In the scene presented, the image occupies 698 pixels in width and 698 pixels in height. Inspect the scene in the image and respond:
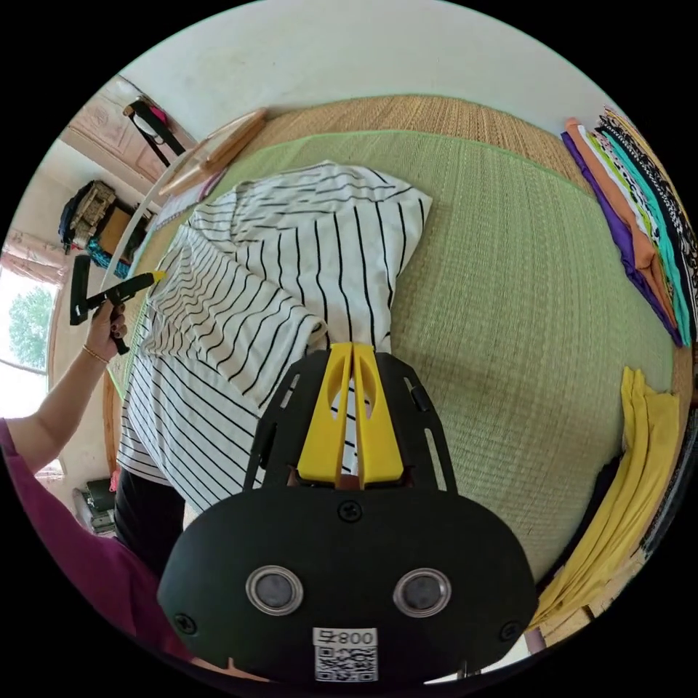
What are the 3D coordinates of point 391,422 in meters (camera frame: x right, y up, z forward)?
(0.015, -0.026, 0.075)

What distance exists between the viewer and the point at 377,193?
223 mm

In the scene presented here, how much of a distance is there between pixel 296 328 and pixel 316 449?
171 mm

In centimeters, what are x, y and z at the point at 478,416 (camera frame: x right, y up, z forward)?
(12.1, -6.0, 16.7)

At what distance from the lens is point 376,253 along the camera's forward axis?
0.209 metres

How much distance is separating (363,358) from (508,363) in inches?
6.33

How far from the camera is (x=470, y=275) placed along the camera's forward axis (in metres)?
0.188

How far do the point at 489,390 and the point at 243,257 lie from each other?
354 mm

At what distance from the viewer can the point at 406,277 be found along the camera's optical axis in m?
0.206

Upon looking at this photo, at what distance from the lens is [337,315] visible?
21.3 cm

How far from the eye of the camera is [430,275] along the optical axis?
7.86 inches

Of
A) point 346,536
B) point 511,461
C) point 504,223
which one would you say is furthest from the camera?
point 504,223

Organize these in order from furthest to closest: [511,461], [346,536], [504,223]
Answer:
[504,223] > [511,461] > [346,536]

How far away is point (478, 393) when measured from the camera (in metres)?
0.171

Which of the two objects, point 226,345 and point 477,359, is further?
point 226,345

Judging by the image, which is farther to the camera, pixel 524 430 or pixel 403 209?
pixel 403 209

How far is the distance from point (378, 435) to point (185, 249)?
53.2 cm

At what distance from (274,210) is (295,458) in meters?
0.361

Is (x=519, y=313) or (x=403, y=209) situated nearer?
(x=519, y=313)

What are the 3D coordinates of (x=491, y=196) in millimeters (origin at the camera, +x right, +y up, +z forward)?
(192, 215, 188)

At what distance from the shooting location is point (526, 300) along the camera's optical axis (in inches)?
6.60

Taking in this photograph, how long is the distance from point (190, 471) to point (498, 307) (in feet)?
1.625

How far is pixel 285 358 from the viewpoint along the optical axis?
0.723ft
